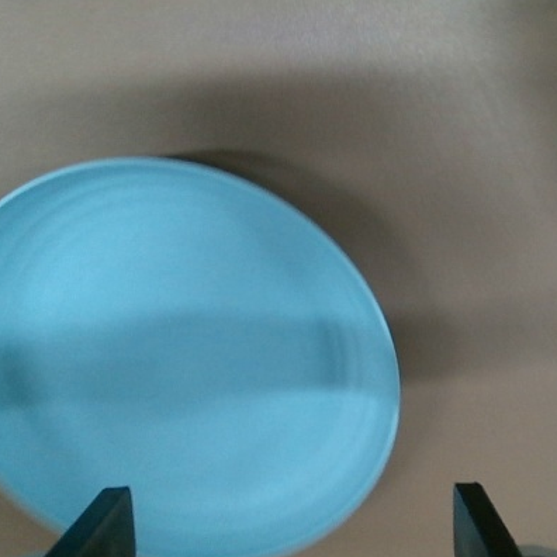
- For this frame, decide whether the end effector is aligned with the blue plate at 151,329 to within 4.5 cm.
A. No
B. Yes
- A
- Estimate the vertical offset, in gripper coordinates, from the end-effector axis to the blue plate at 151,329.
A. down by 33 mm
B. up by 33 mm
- B
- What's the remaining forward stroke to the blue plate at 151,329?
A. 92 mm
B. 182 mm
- A
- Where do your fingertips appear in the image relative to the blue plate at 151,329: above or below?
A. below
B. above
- A
